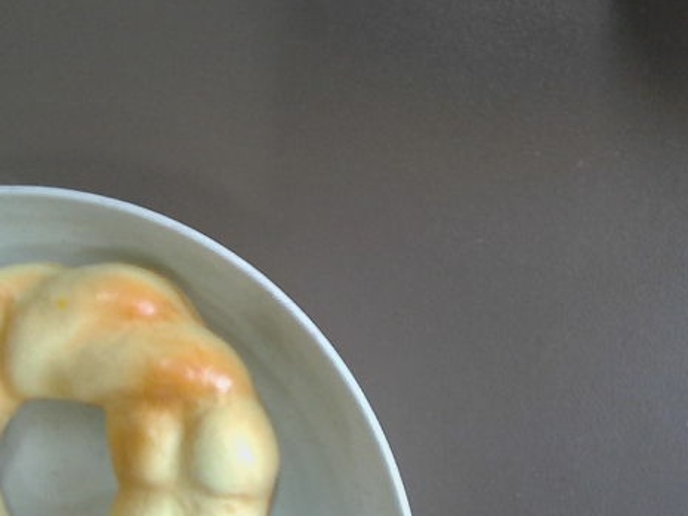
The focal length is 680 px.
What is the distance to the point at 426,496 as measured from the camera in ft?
0.551

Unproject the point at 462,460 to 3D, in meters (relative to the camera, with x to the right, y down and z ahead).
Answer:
(0.029, 0.049, 0.168)

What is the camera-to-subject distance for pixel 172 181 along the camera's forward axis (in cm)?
17.7

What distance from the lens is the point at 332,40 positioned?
17.4 cm

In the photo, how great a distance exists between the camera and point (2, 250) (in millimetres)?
167

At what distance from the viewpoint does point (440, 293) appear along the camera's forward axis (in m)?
0.169

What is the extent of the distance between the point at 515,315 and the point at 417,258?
0.091 ft

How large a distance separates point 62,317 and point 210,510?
0.169ft

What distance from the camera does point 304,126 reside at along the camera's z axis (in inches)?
6.86

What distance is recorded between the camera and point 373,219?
0.172 metres

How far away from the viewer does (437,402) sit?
0.553 feet

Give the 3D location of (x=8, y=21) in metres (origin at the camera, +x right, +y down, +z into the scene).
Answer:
(-0.090, -0.064, 0.184)

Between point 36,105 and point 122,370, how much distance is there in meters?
0.082

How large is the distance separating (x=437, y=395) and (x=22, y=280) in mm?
100

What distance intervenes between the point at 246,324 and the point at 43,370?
0.046m

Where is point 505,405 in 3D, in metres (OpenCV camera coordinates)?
(0.039, 0.036, 0.167)

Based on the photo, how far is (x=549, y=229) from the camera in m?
0.167

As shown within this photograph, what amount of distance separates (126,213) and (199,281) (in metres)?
0.024
